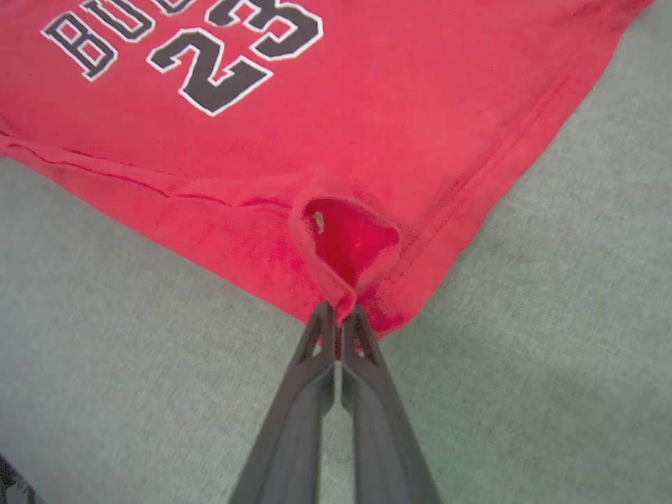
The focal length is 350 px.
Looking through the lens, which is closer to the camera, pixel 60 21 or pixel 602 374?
pixel 602 374

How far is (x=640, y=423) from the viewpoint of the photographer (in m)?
0.125

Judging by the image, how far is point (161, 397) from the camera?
0.164 meters

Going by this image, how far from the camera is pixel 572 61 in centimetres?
17.8

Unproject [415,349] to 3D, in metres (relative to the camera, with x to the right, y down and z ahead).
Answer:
(0.035, 0.042, 0.147)

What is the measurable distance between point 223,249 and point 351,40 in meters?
0.136

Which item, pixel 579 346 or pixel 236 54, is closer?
pixel 579 346

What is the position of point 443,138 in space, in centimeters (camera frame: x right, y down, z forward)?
(5.1, -5.3, 16.8)

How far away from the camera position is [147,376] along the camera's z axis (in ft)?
0.552

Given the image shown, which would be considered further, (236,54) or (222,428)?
(236,54)

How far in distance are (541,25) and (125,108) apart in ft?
0.755

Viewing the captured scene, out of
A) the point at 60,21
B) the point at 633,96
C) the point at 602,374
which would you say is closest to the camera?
the point at 602,374

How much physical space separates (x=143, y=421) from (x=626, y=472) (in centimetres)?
20.9

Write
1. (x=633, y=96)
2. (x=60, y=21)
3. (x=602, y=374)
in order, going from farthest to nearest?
(x=60, y=21) → (x=633, y=96) → (x=602, y=374)

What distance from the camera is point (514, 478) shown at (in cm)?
12.7

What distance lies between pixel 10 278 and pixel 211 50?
0.184m

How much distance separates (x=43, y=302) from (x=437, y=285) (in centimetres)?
21.7

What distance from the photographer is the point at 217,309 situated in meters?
0.169

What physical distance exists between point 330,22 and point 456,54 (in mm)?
76

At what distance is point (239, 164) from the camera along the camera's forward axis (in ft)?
0.590

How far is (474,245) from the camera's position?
15.7 centimetres

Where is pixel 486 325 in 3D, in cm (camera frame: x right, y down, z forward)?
(6.4, 3.1, 14.6)

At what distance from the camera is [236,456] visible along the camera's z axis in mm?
148
